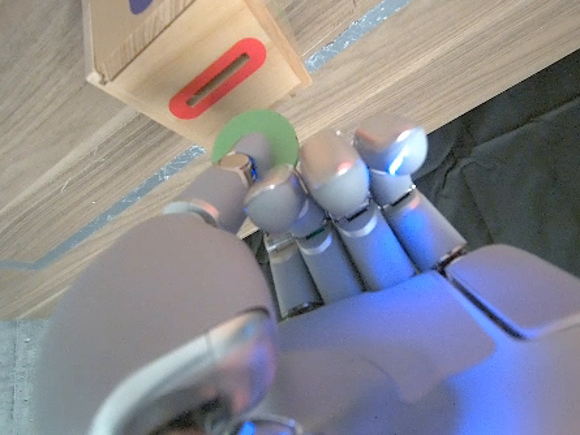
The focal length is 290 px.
- Ranking the spot at (69, 175) and the spot at (65, 111) by distance from the camera, which comes out farther?
- the spot at (69, 175)
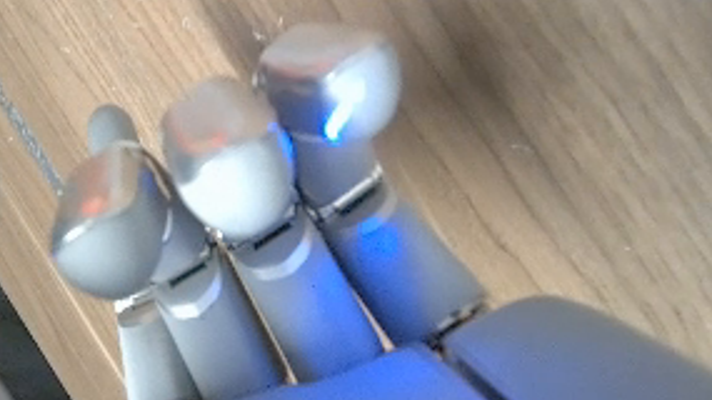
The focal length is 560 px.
- Ranking the spot at (188, 31) and the spot at (643, 141) by distance from the camera, which comes out farther?
- the spot at (188, 31)
